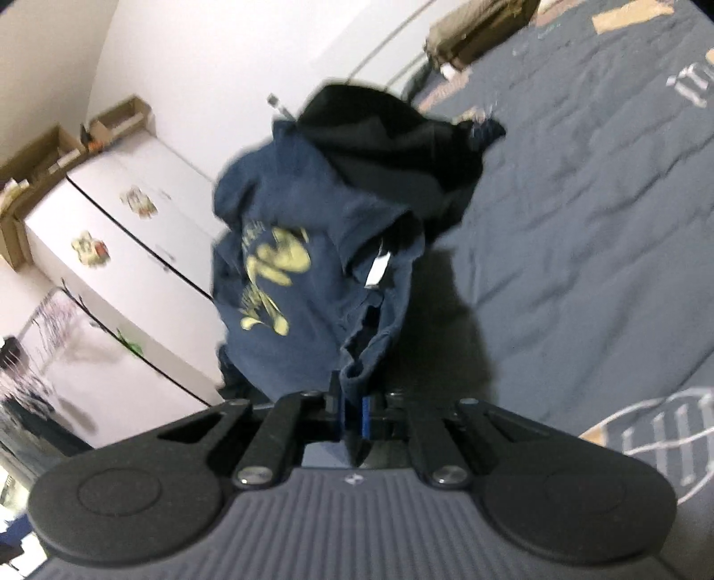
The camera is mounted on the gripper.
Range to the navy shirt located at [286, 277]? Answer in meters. 0.340 meters.
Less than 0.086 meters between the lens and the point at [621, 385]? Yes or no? No.
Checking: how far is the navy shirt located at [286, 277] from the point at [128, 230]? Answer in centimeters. 182.1 centimeters.
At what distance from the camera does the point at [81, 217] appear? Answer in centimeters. 142.7 centimeters.
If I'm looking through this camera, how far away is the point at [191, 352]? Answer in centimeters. 167.4 centimeters.
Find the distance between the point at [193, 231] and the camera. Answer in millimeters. 1919 millimeters.
